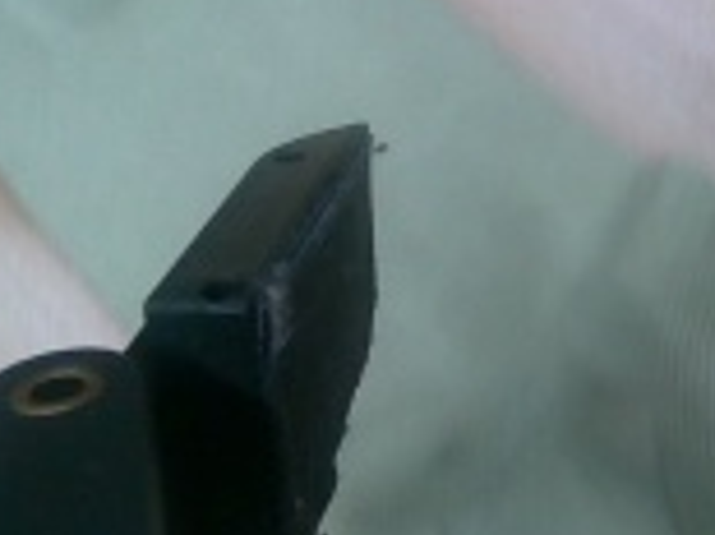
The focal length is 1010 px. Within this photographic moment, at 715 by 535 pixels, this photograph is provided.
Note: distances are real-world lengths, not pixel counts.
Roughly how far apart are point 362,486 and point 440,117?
59 millimetres

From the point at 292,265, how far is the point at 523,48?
101 mm

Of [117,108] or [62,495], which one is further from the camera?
[117,108]

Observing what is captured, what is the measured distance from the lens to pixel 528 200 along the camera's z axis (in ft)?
0.51

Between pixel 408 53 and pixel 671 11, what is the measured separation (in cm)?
4.6

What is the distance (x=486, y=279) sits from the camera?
0.502ft

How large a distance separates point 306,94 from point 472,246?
1.57 inches

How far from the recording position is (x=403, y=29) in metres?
0.17

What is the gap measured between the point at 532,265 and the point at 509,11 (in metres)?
0.05

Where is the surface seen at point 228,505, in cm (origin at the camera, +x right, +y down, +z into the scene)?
(-0.9, 1.7, 7.8)

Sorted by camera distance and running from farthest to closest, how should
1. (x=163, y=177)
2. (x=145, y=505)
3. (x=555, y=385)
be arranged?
(x=163, y=177) > (x=555, y=385) > (x=145, y=505)

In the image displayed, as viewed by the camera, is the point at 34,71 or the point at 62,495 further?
the point at 34,71

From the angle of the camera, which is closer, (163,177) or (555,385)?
(555,385)

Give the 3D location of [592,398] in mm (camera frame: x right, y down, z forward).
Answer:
(34, 19, 142)

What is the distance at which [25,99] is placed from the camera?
18.2 centimetres

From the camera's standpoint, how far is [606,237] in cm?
15.4

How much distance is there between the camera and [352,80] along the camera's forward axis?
170mm

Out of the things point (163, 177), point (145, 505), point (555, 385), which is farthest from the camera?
point (163, 177)

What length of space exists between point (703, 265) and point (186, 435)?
0.10 metres

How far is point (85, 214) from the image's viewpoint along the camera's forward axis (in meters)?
0.17

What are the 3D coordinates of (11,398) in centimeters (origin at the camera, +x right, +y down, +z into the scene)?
(-2.2, 0.8, 7.3)

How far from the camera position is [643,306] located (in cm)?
15.0

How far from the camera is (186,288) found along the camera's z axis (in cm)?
7.5
